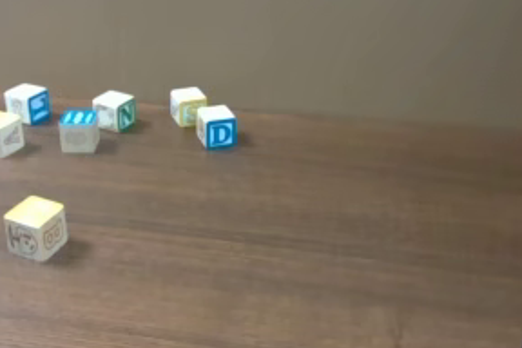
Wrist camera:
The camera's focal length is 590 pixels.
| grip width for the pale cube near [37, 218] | 3.9 centimetres. |
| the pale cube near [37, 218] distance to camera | 39.6 centimetres. |
